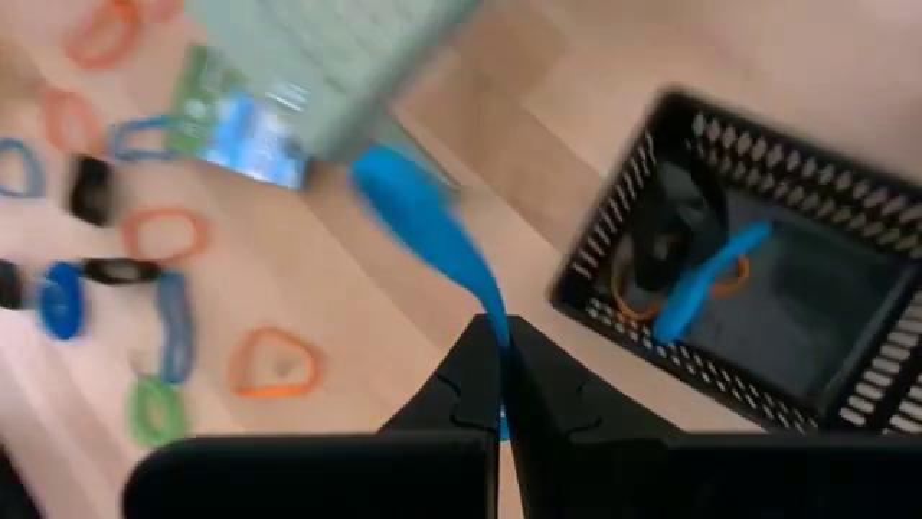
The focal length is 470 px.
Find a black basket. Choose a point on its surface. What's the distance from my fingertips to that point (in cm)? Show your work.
Where the fingertips would meet: at (504, 336), depth ≈ 10.9 cm
Black basket: at (808, 382), depth ≈ 22.7 cm
Ahead = object depth − fingertip depth = 22.7 − 10.9 = 11.8 cm
Right of the fingertips ≈ 16.1 cm
Down from the fingertips ≈ 4.3 cm
Straight-line distance = √(ahead² + right² + down²) = √(11.8² + 16.1² + 4.3²) = 20.4 cm
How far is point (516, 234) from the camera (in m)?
0.275
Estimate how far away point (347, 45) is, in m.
0.157
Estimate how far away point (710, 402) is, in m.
0.241
